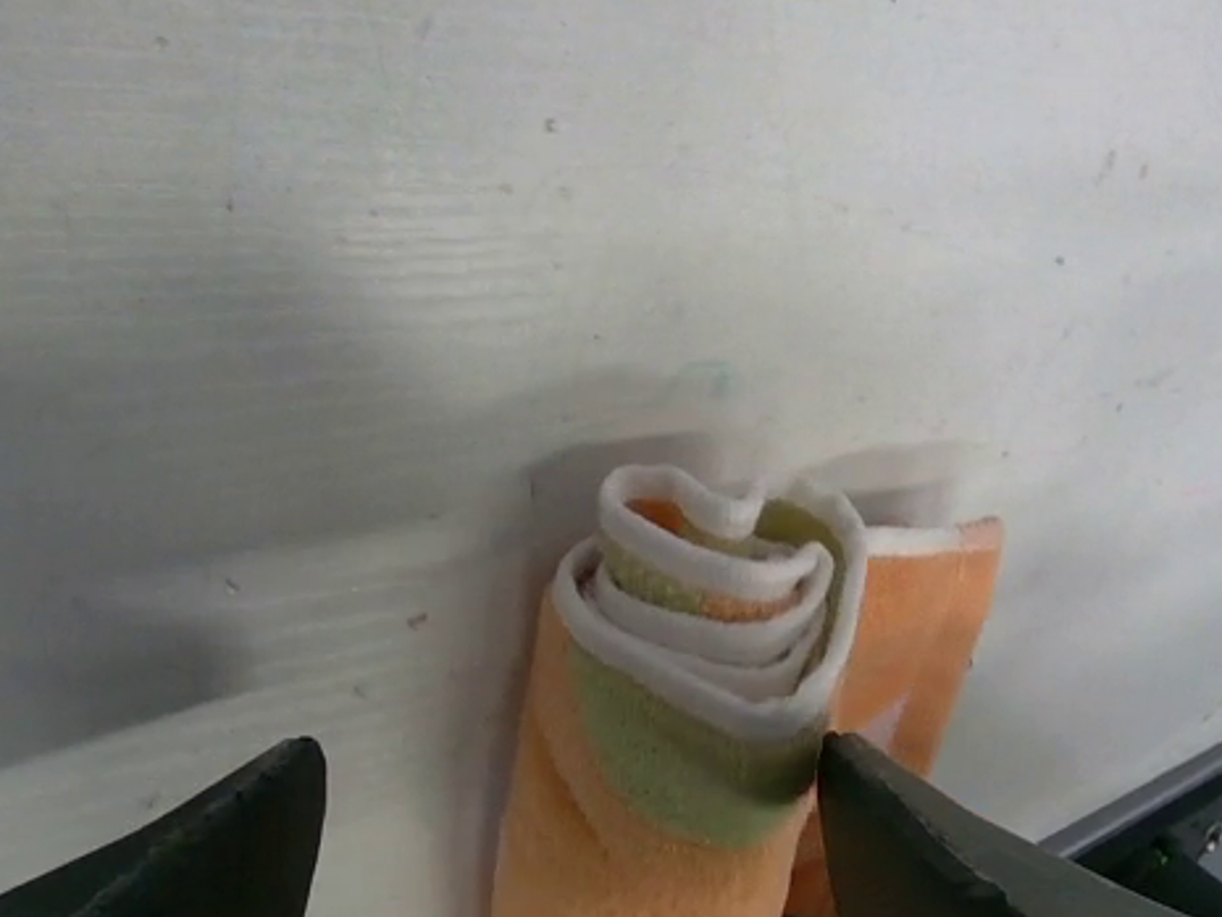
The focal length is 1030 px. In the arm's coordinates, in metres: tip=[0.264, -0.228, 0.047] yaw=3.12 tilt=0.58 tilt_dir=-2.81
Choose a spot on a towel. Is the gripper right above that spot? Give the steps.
Towel: at (716, 629)
Where the gripper would land: (460, 602)
Offset right in the picture ≈ 0.024 m
Offset up in the picture ≈ 0.013 m, after correcting for the viewing angle (in raw pixels, the point is below the landing spot)
Picture right, in the arm's axes = (cos(yaw), sin(yaw)) = (cos(3.12), sin(3.12)) = (-1.000, 0.022)
Picture up, in the arm's axes = (-sin(yaw), cos(yaw)) = (-0.022, -1.000)
Move = offset right · picture right + offset up · picture up = 0.024 · (-1.000, 0.022) + 0.013 · (-0.022, -1.000) = (-0.024, -0.012) m
Target = tip + move = (0.264, -0.228) + (-0.024, -0.012) = (0.240, -0.240) m
Length of the move = √((-0.024)² + (-0.012)²) = 0.027 m
Lined up (within 0.02 m)? 0.027 ≥ 0.02, so no
